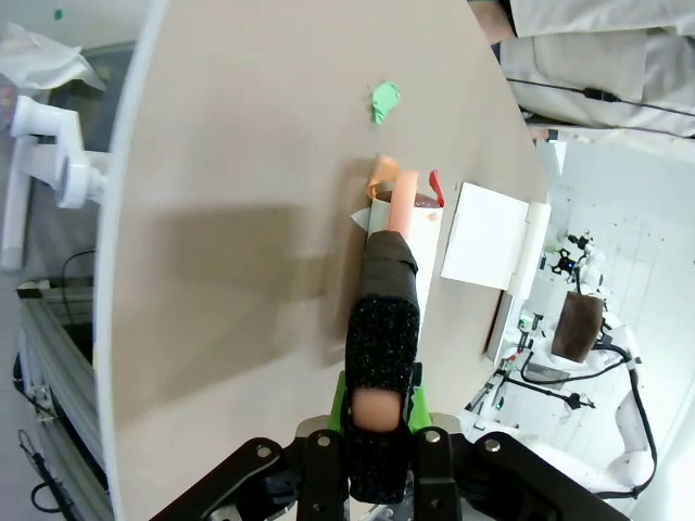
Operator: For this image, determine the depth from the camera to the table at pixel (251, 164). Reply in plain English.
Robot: Looks like 0.162 metres.
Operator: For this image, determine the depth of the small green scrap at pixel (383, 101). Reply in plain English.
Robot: Looks like 0.230 metres.
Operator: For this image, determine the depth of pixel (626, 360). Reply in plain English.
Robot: Looks like 0.994 metres.
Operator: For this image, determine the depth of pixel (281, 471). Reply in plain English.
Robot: Looks like 0.089 metres.
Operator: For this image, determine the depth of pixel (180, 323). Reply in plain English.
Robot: Looks like 0.153 metres.
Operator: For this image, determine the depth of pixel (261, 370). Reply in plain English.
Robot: Looks like 0.205 metres.
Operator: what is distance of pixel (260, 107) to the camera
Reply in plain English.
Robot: The camera is 0.156 metres from pixel (260, 107).
